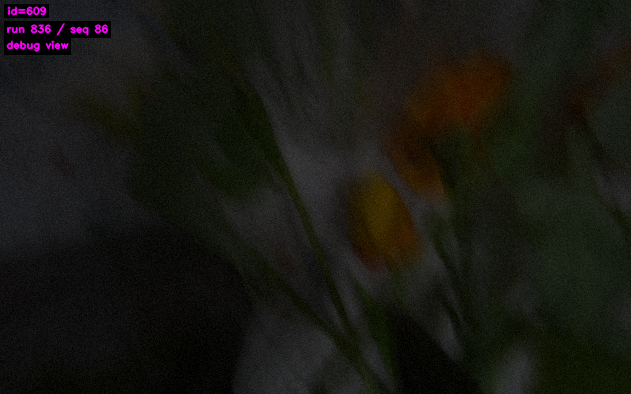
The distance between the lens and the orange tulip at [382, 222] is 112 mm.
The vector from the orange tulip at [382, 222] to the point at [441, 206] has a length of 51 mm.
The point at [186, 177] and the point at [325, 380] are 112 mm apart.
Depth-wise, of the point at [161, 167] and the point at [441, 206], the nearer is the point at [161, 167].
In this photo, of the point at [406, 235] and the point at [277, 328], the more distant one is the point at [277, 328].
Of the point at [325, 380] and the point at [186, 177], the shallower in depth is the point at [325, 380].
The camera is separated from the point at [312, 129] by 99 mm.
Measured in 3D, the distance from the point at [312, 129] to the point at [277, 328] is 115 mm.
